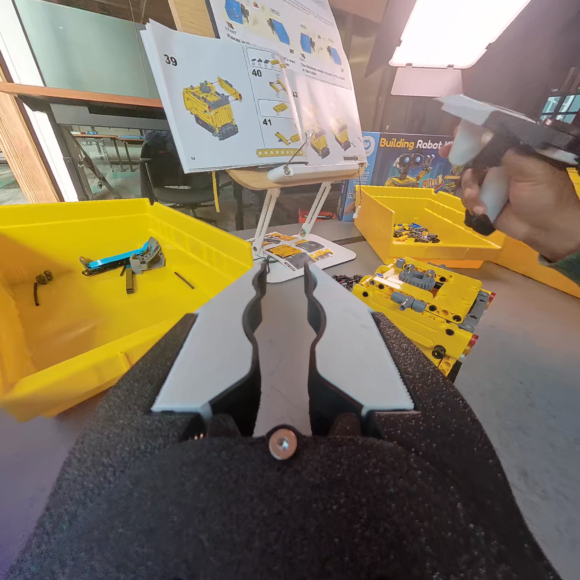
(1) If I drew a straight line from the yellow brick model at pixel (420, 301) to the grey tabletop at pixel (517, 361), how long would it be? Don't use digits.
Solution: Twenty centimetres
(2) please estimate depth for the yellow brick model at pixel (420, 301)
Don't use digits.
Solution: Eighteen centimetres
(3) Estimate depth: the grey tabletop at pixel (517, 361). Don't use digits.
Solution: Twenty-eight centimetres
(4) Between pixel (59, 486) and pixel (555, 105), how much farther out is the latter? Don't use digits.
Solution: Two hundred ninety-three centimetres
